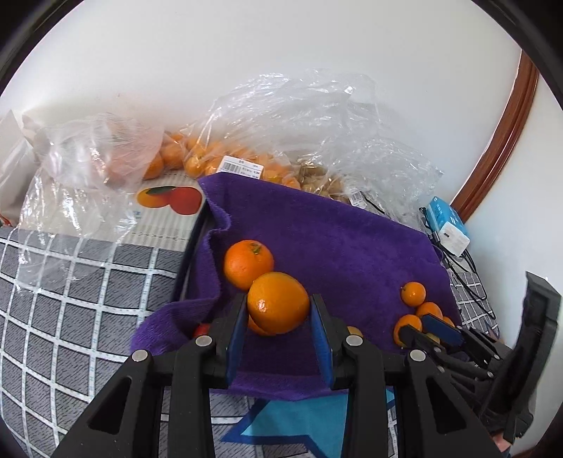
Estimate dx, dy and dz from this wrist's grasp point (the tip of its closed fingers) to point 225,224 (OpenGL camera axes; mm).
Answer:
(-47, 53, -58)

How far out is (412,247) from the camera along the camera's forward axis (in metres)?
0.30

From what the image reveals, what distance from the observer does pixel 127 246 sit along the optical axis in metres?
0.17

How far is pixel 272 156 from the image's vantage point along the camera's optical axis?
28.5cm

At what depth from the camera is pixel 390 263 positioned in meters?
0.27

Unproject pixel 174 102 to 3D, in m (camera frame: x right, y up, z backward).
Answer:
(-0.168, 0.229, -0.265)

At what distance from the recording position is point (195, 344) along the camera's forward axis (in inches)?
2.87

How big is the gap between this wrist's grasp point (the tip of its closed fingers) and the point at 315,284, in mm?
88

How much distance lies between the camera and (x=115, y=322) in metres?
0.13

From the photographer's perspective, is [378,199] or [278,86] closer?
[278,86]

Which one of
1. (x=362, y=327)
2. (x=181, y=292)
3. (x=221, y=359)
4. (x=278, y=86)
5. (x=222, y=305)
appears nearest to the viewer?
(x=221, y=359)

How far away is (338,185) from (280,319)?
24.2 cm

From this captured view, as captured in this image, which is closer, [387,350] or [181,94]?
[387,350]

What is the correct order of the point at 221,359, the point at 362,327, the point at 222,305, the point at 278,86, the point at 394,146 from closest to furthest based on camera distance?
the point at 221,359 < the point at 222,305 < the point at 362,327 < the point at 278,86 < the point at 394,146

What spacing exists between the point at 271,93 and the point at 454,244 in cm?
46.8

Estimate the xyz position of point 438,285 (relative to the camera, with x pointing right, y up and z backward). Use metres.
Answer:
(0.231, -0.059, -0.244)

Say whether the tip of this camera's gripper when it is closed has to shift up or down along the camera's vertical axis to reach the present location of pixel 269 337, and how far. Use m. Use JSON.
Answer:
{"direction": "down", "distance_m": 0.039}

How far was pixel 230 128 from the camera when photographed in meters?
0.27

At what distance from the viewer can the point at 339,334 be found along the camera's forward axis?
0.08m

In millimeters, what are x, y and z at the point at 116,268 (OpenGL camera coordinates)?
(-142, -21, -150)

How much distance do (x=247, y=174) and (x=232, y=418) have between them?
0.855 ft

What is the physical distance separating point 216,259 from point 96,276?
11.5 cm

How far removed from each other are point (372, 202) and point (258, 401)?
0.982ft

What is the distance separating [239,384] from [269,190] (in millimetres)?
199

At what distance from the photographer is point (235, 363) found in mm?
77

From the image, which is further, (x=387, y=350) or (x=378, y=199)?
(x=378, y=199)

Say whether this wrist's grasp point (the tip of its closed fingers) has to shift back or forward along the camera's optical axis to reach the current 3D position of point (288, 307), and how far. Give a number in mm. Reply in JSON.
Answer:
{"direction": "back", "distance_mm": 25}
